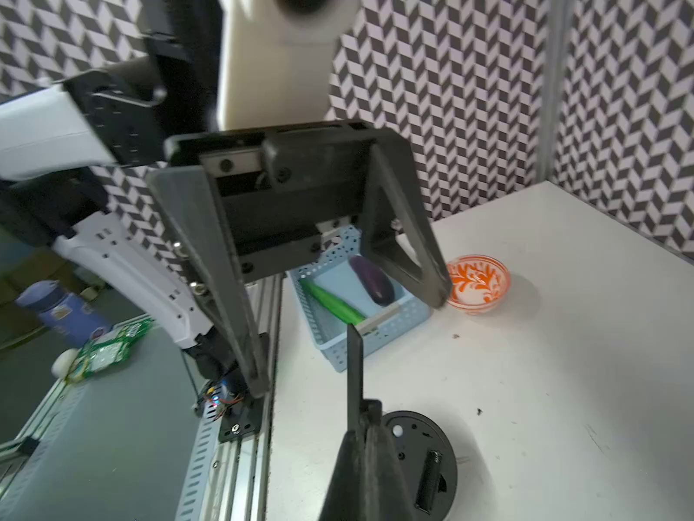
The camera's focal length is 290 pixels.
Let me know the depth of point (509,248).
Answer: Around 58.6 centimeters.
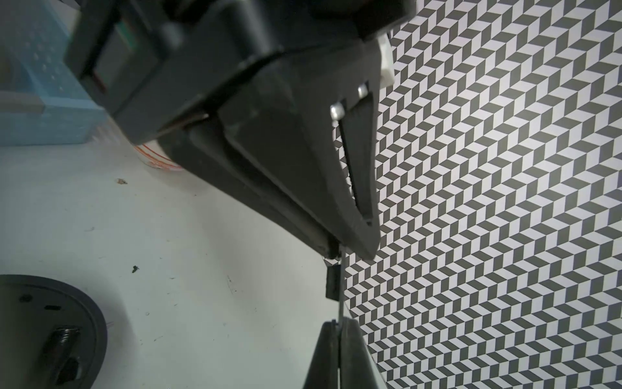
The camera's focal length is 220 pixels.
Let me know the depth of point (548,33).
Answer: Around 36.8 centimeters.
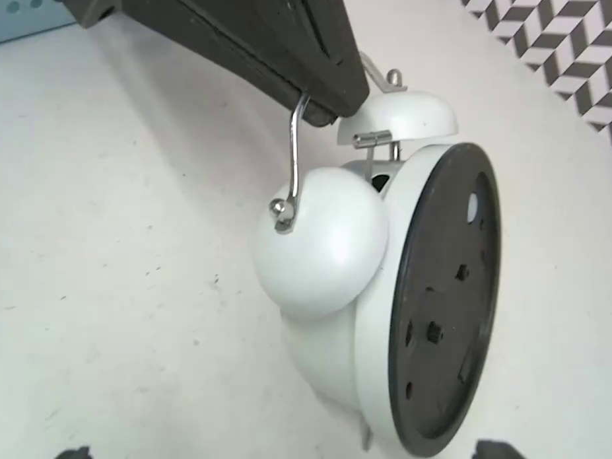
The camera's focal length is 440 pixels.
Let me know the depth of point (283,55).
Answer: Around 13.2 centimeters.
